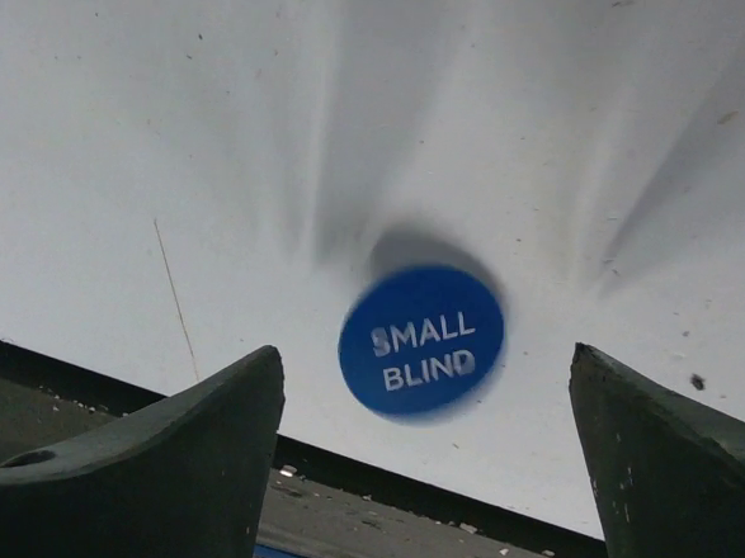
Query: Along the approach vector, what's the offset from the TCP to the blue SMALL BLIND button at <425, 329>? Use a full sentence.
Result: Only counting the approach direction, the blue SMALL BLIND button at <425, 329> is forward of the fingertip plane by 0.5 inches.
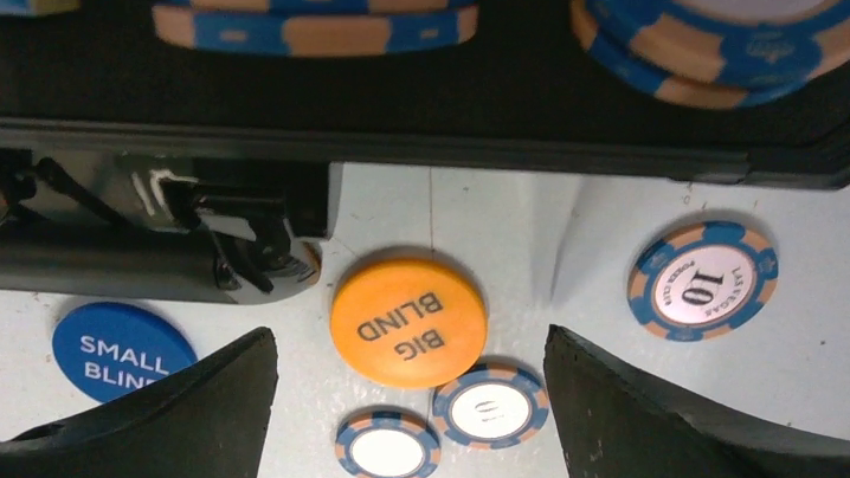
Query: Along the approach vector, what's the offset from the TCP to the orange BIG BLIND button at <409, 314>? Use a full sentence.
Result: Only counting the approach direction, the orange BIG BLIND button at <409, 314> is forward of the fingertip plane by 0.3 inches.
